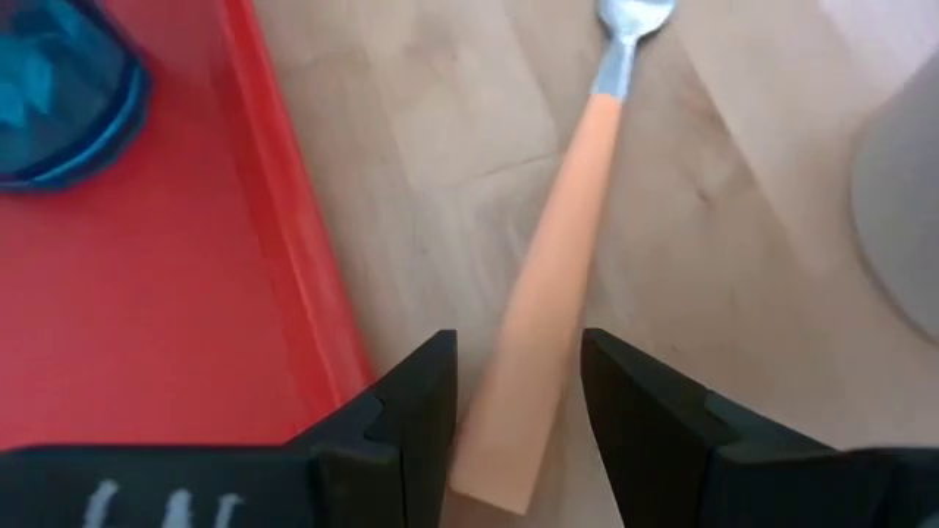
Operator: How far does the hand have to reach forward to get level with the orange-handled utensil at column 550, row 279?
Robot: 0.012 metres.
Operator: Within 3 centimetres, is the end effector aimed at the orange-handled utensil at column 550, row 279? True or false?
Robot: true
